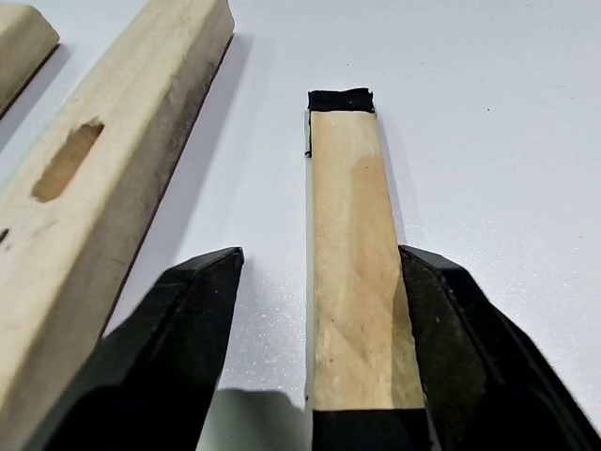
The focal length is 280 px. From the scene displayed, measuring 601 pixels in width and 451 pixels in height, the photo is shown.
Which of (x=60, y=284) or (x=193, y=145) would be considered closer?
(x=60, y=284)

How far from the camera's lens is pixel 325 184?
3.98 inches

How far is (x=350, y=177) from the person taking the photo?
103 mm

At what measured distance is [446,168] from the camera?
0.391 feet

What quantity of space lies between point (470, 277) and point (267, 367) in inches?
2.54

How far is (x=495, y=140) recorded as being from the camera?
0.124m

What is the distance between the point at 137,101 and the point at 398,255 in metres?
0.116

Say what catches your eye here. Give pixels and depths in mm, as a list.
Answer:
- short crossbar (342, 188): 101 mm

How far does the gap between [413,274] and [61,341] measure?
0.101 m

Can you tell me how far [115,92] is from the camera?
117 millimetres

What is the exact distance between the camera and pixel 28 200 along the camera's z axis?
0.092 m

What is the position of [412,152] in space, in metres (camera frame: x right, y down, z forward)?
(0.043, -0.037, 0.124)

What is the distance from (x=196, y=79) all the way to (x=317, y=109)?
0.066 m

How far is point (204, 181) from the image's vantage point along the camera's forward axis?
4.84 inches

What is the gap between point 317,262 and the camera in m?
0.088

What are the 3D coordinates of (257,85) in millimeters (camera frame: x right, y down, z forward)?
(-28, -80, 149)

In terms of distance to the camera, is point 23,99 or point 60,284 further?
point 23,99

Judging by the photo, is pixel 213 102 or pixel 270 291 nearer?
pixel 270 291
